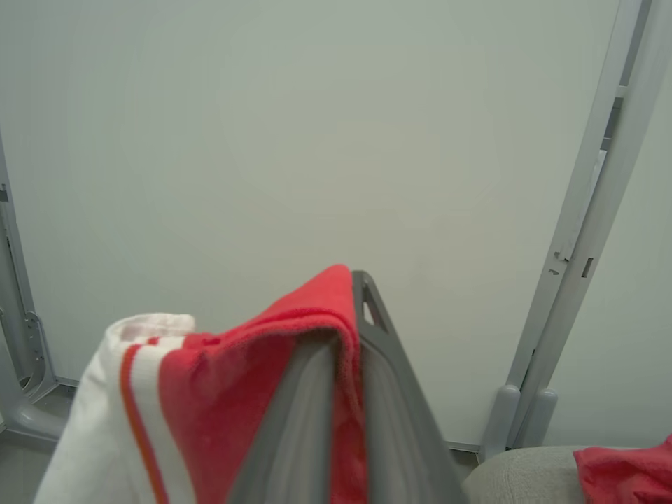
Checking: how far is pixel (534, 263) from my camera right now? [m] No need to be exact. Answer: about 0.57 m
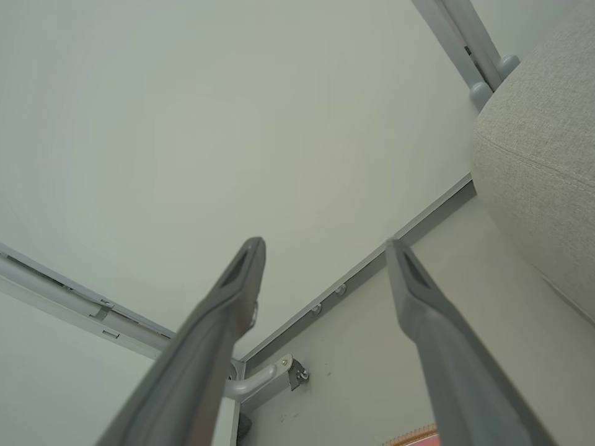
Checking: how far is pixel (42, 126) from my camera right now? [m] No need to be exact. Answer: about 0.59 m
